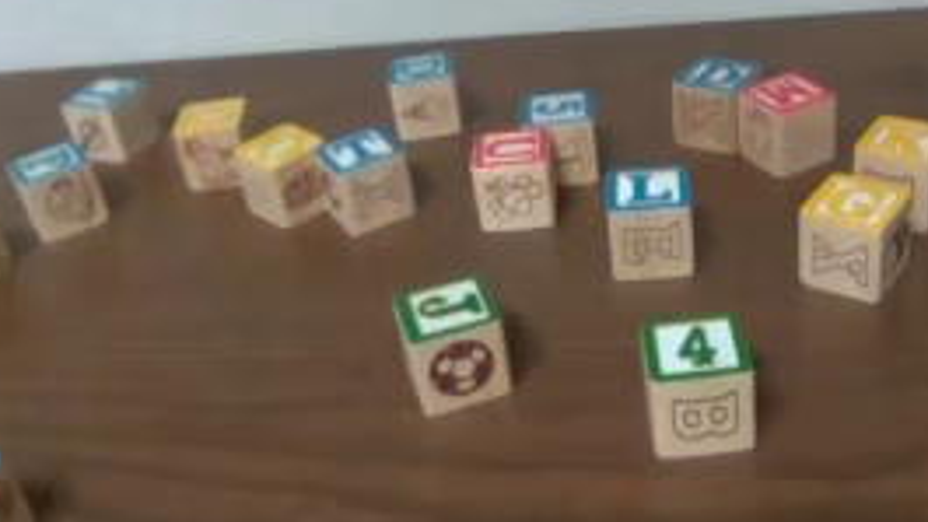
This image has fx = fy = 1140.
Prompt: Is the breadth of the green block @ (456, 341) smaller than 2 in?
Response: yes

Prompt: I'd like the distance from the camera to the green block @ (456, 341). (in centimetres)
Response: 36

